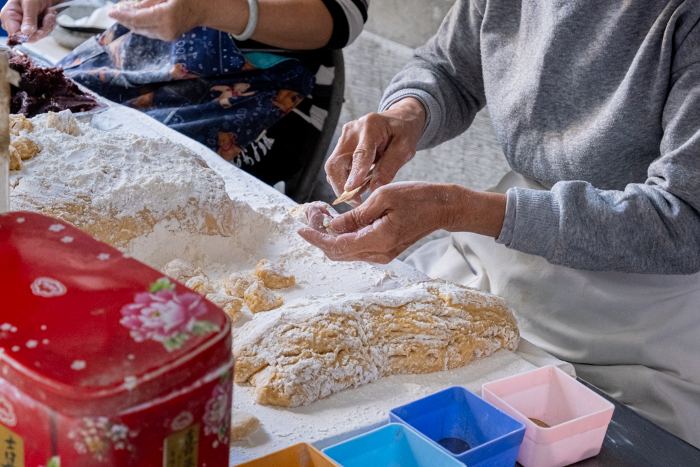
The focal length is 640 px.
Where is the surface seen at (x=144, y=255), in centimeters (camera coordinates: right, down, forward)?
(-42, 4, 130)

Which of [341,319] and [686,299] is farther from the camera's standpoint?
[686,299]

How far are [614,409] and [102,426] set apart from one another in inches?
29.2

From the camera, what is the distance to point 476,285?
163cm

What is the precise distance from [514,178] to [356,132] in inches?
18.3

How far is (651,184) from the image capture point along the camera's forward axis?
1244 mm

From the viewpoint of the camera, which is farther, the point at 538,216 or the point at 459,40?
the point at 459,40

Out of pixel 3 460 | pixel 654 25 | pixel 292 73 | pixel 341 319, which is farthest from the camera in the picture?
pixel 292 73

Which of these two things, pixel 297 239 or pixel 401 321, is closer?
pixel 401 321

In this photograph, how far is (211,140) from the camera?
2189 mm

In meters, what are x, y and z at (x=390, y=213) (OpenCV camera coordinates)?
(0.07, -0.04, 1.17)

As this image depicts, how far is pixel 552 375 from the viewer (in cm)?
96

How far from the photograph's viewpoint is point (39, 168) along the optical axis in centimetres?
126

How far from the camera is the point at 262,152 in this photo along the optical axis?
2.35 m

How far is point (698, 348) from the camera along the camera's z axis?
4.33 ft

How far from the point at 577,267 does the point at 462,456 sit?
604mm

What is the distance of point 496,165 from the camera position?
285 centimetres

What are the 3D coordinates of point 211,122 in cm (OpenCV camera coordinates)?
(-48, -38, 220)

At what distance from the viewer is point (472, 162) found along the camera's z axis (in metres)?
2.95

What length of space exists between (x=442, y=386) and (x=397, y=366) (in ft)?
0.25

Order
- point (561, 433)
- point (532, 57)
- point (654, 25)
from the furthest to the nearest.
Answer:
point (532, 57) → point (654, 25) → point (561, 433)

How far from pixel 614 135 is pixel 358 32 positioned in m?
1.27

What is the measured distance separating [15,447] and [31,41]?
193 cm
